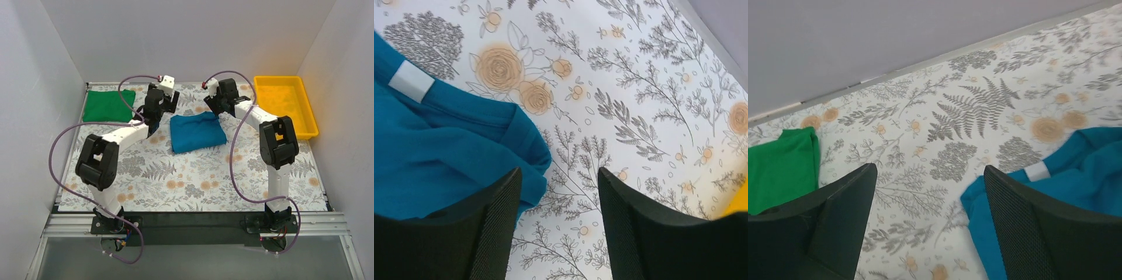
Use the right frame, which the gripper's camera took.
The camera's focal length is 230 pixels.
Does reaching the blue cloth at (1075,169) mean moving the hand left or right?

right

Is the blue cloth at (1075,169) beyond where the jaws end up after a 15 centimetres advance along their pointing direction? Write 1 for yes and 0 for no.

0

